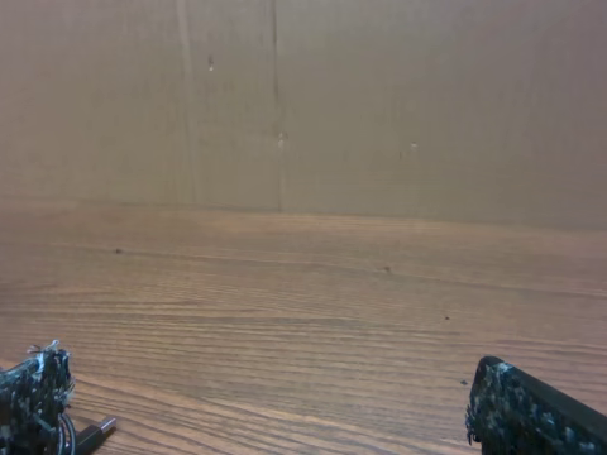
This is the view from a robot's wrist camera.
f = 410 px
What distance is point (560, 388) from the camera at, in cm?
around 32.4 cm

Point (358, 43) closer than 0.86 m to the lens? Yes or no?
yes

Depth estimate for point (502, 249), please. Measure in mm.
around 524 mm

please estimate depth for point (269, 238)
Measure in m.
around 0.568 m

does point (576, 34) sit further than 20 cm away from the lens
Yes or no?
yes

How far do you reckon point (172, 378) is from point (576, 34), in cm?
around 57.0 cm

